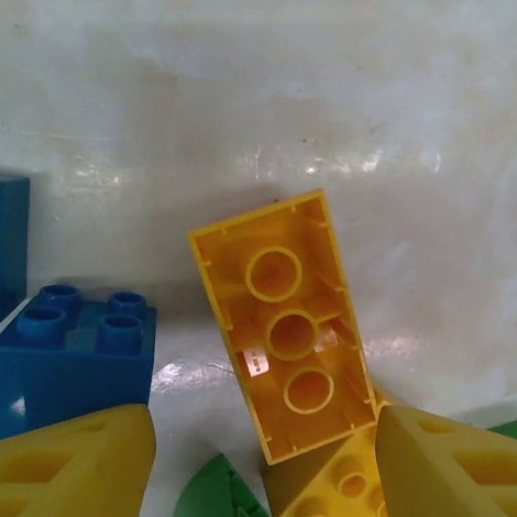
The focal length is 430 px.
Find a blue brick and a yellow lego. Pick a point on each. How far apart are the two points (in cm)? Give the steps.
Blue brick: pixel (72, 358), depth ≈ 8.5 cm
Yellow lego: pixel (270, 264), depth ≈ 10.2 cm
Difference across the image ≈ 4.4 cm
Depth difference = 10.2 − 8.5 = 1.7 cm
Distance = √(difference across the image² + depth difference²) = √(4.4² + 1.7²) = 4.7 cm
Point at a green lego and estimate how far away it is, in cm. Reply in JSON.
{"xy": [216, 499], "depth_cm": 12.1}
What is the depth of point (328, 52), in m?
0.110
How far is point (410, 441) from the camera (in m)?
0.074
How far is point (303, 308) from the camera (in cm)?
10.4
